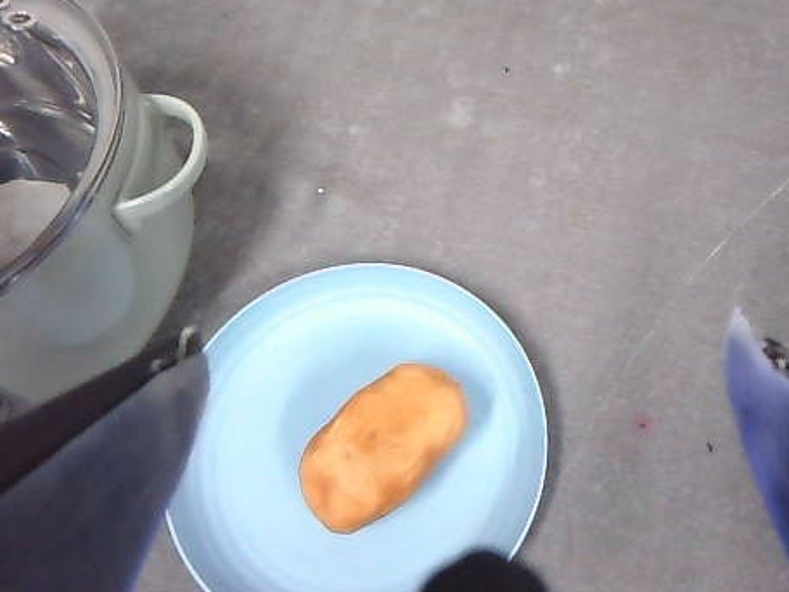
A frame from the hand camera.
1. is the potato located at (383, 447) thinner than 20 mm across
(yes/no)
No
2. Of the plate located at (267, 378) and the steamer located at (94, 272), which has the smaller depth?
The steamer is closest.
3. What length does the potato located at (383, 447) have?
About 93 mm.
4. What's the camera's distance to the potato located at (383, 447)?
I'd estimate 374 mm.
